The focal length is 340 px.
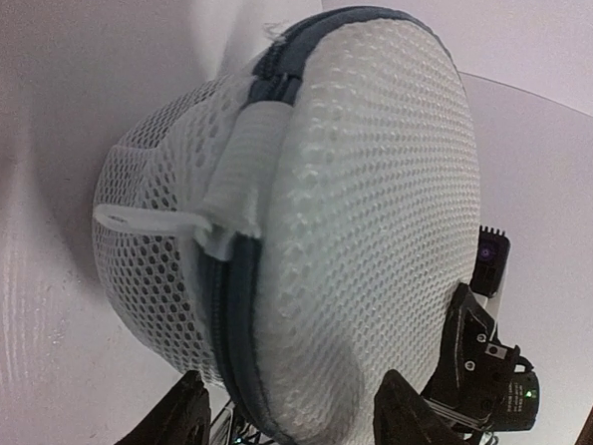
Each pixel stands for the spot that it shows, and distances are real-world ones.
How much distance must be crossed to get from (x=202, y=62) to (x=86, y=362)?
206mm

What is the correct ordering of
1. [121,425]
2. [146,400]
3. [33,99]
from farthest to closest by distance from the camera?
[146,400]
[121,425]
[33,99]

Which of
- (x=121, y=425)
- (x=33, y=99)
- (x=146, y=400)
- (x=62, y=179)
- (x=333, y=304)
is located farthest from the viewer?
(x=146, y=400)

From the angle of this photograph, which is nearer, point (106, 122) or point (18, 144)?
point (18, 144)

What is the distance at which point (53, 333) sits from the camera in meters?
0.129

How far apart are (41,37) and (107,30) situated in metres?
0.038

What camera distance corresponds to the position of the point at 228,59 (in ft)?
0.827

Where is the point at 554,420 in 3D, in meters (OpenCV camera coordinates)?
(0.710, 0.552, 0.640)

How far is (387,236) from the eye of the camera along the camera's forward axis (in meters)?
0.091

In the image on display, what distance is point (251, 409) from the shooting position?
0.068m

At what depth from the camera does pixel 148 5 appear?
0.460 feet

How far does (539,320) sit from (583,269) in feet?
0.601

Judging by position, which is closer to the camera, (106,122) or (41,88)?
(41,88)

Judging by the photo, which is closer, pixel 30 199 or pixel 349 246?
pixel 349 246

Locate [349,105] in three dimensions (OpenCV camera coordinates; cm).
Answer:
(1.1, -2.5, 7.0)

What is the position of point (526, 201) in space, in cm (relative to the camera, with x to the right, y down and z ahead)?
(55.3, -4.8, 69.0)

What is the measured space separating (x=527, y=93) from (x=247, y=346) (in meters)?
0.949

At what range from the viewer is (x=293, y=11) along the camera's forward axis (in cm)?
38.1

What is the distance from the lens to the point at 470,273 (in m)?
0.169

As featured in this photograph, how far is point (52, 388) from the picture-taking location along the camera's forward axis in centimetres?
12.7

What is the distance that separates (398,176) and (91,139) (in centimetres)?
13.2

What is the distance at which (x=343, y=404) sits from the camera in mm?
85

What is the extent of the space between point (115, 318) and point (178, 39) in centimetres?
17.3
